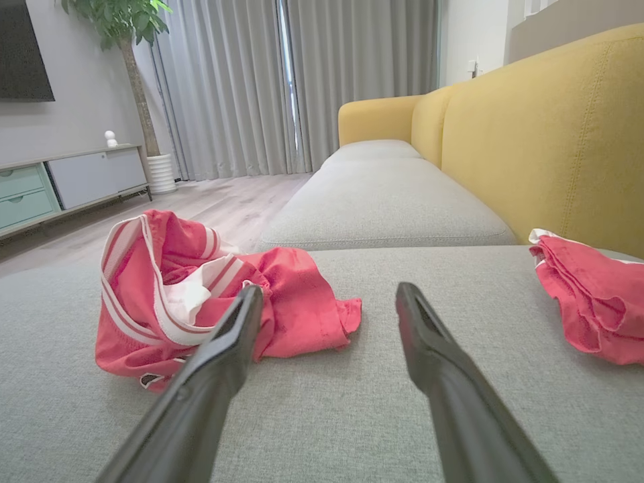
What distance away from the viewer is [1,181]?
182.2 centimetres

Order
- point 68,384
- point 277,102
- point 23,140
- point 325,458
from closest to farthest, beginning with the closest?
point 325,458 → point 68,384 → point 23,140 → point 277,102

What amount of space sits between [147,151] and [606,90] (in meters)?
3.568

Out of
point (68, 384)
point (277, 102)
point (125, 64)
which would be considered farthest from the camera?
point (277, 102)

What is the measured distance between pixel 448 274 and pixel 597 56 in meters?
0.461

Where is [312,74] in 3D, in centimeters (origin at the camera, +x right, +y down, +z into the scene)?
(-9.4, -172.7, 356.5)

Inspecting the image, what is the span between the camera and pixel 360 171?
49.64 inches

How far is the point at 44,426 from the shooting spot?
232 millimetres

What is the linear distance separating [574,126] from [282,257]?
55.8 centimetres

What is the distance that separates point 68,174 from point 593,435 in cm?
281.2

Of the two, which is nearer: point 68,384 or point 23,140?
point 68,384

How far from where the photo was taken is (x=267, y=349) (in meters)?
0.265

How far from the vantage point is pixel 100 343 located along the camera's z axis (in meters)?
0.252

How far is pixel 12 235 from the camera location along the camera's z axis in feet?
7.106

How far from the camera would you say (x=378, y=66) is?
11.351ft

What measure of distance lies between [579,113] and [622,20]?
0.584m

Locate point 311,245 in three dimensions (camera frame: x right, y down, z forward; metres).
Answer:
(-0.022, 0.008, 0.691)

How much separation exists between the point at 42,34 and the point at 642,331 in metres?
3.576

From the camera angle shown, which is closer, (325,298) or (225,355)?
(225,355)

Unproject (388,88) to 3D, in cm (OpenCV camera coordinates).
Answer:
(68.6, -157.2, 351.2)

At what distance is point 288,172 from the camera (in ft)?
12.894

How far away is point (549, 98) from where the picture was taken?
617 millimetres

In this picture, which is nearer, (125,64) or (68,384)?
(68,384)
